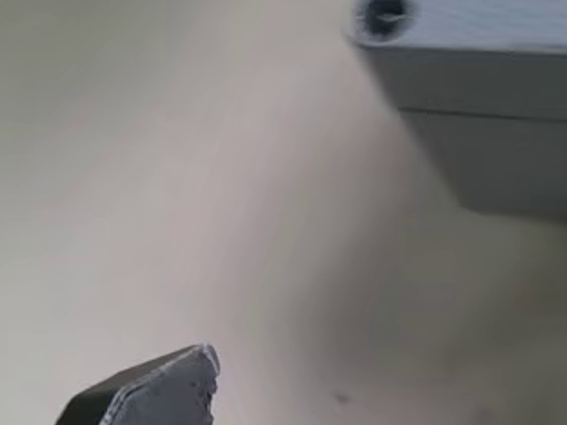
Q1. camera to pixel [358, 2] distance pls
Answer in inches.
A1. 3.8 inches

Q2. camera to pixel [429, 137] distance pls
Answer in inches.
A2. 4.6 inches

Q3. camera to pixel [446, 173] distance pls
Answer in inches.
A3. 4.9 inches

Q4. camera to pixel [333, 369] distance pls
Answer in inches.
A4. 5.7 inches

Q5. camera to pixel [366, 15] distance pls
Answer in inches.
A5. 3.8 inches

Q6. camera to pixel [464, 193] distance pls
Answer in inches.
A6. 5.1 inches

